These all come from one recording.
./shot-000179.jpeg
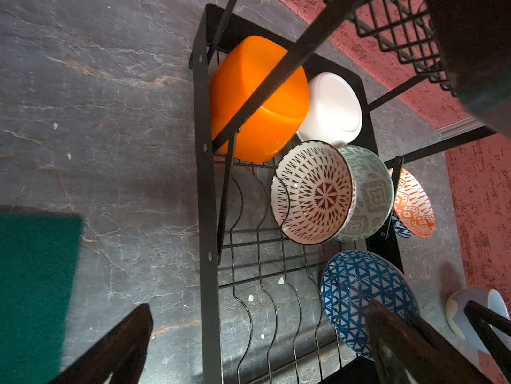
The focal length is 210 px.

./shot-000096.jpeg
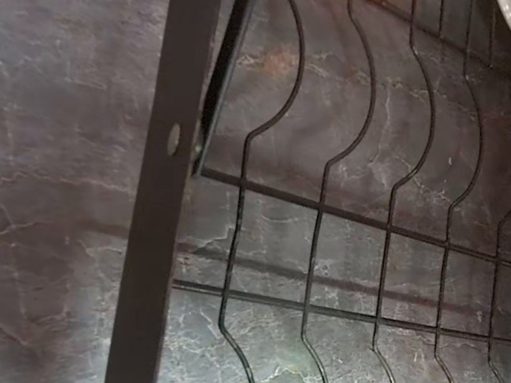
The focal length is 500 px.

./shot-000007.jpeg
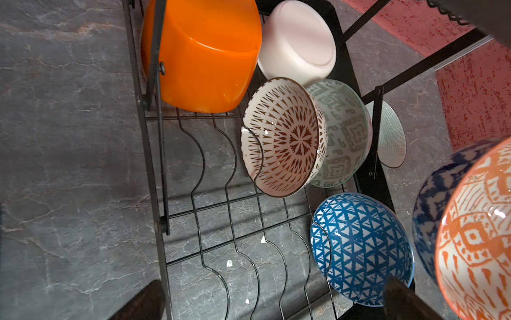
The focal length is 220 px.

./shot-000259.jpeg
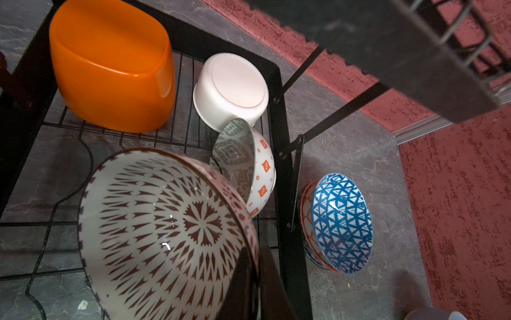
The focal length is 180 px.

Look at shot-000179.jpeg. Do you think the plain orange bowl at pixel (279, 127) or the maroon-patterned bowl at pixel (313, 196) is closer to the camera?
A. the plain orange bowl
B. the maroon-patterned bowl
A.
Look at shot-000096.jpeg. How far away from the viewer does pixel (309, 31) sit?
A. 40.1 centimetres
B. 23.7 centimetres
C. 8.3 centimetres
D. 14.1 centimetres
B.
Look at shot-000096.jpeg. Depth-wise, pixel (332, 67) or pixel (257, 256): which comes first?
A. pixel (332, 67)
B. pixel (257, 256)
B.
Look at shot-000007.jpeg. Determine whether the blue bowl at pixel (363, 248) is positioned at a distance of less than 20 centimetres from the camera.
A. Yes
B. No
B.
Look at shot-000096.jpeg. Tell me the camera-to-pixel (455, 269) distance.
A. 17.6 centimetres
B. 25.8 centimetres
B.
